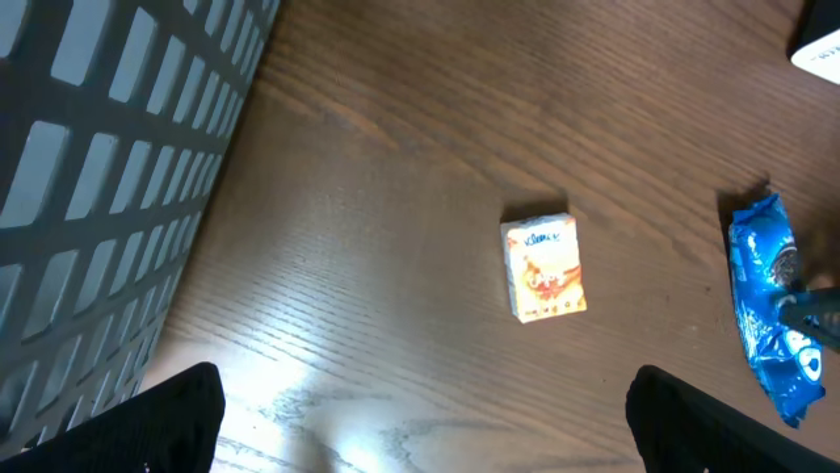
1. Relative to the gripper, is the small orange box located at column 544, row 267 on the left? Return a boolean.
false
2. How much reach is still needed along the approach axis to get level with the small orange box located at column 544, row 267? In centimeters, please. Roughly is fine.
20
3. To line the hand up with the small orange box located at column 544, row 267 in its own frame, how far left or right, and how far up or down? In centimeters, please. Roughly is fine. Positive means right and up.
[9, -9]
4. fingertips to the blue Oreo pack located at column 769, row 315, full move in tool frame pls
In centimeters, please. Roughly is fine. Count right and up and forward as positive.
[29, -14, 22]
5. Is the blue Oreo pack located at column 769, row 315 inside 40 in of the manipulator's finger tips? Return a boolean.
true
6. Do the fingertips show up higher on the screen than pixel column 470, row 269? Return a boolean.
false
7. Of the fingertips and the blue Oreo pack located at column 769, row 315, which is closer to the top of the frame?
the blue Oreo pack located at column 769, row 315
